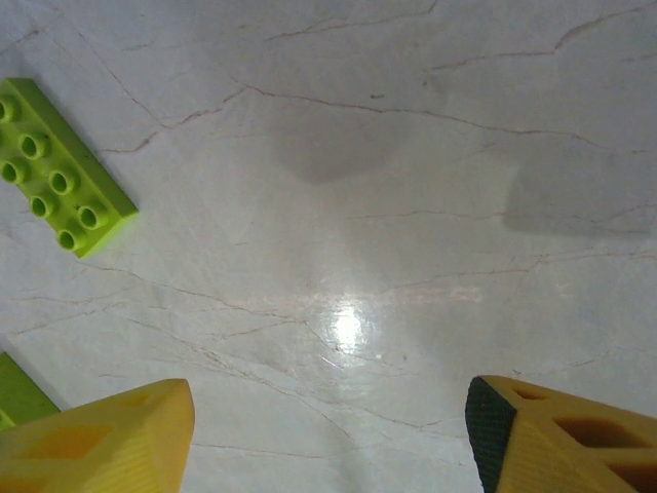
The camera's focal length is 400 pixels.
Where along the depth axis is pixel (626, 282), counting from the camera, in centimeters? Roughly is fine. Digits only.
12

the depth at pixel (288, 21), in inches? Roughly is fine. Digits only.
5

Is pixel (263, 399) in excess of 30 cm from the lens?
no

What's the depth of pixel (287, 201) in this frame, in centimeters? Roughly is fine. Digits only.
14

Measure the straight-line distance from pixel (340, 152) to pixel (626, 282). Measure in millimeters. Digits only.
97

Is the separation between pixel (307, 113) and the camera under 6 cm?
no

